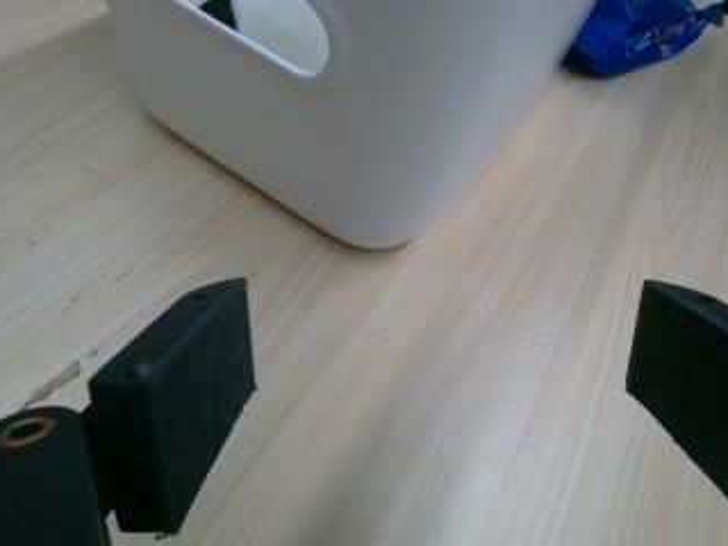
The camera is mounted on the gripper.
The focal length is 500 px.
Depth of the spot at pixel (501, 371) from the viewer (inches)? Return JSON.
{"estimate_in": 8.4}
how far the spot at pixel (365, 371) from the spot at pixel (319, 260)
I need it in inches. Return JSON.
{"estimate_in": 2.3}
How far is the spot at pixel (185, 185) from where the picture was taken (inches)? Return JSON.
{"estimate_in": 9.5}
Please tell me the depth of the spot at pixel (594, 497) as seen from the camera. I need it in inches. Return JSON.
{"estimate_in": 7.5}
What's the distance to the spot at pixel (365, 371) from the camera position (inches)? Return JSON.
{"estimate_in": 8.1}
Is distance camera to the spot at pixel (319, 260) smaller than 20 in? Return JSON.
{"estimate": true}
Depth reading at the spot at pixel (196, 167) (inches)? Return JSON.
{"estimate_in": 9.8}
